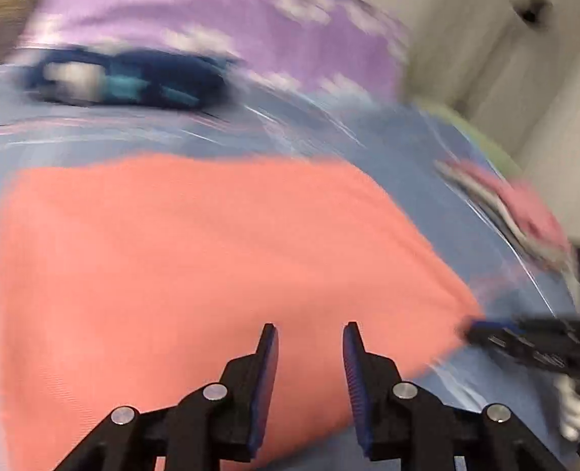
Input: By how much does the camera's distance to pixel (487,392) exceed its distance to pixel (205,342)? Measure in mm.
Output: 40 millimeters
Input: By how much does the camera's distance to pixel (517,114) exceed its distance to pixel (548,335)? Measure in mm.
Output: 819 millimeters
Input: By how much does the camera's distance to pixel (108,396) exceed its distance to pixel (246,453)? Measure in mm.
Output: 54 millimeters
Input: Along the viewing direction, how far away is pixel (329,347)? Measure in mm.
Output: 189 millimeters
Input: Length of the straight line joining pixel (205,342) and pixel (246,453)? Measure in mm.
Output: 103 millimeters
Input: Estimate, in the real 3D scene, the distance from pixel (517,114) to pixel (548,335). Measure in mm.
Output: 1265 millimeters
